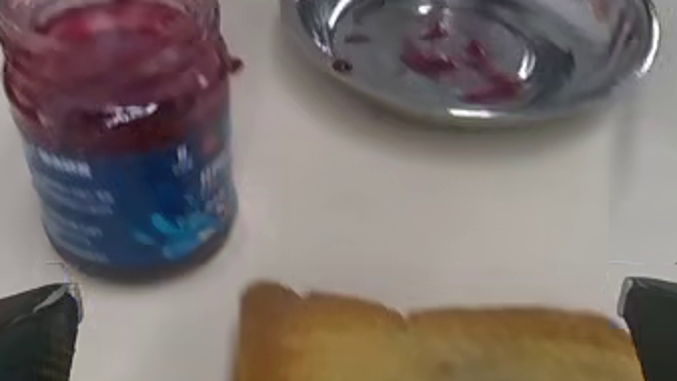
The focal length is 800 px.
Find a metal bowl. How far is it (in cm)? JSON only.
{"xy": [451, 17], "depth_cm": 32.7}
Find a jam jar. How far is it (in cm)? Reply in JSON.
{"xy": [117, 61], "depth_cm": 18.3}
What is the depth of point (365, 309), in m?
0.201
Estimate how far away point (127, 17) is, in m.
0.194
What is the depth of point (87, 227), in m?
0.211
